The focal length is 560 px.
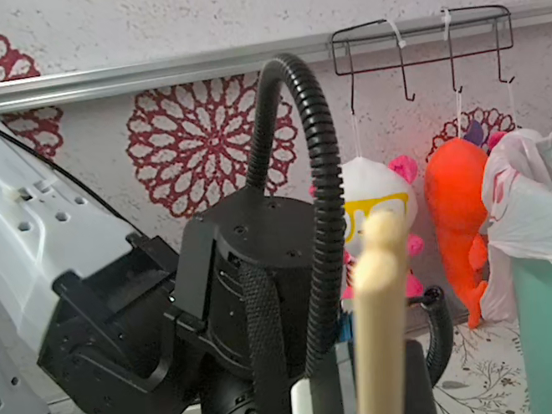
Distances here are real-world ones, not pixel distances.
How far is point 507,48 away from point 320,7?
0.844 feet

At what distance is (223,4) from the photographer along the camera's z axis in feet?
2.270

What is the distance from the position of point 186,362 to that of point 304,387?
0.372 feet

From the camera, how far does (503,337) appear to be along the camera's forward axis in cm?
68.7

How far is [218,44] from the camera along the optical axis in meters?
0.704

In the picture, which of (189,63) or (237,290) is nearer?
(237,290)

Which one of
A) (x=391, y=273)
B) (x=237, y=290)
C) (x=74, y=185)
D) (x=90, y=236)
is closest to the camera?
(x=391, y=273)

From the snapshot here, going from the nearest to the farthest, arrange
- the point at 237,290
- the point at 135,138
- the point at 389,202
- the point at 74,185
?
the point at 237,290
the point at 74,185
the point at 389,202
the point at 135,138

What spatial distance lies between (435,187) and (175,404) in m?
0.491

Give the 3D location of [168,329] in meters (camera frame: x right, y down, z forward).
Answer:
(-0.047, 0.053, 0.285)

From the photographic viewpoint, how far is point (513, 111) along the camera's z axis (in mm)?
736

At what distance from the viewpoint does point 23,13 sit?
2.242ft

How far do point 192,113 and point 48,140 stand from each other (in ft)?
0.548

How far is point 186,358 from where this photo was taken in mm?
290

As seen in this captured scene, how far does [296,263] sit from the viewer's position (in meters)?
0.232

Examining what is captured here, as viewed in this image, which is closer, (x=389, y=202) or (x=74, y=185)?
(x=74, y=185)

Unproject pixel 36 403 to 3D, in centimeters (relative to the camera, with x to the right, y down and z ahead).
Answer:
(-16.9, 13.2, 46.2)

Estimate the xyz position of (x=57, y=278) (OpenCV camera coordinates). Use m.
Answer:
(-0.104, 0.031, 0.307)

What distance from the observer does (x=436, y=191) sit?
702 millimetres

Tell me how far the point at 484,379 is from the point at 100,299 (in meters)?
0.482

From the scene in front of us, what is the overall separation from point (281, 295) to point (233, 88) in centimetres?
52.3

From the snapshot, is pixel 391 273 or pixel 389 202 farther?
pixel 389 202

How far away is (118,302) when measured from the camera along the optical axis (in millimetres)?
307
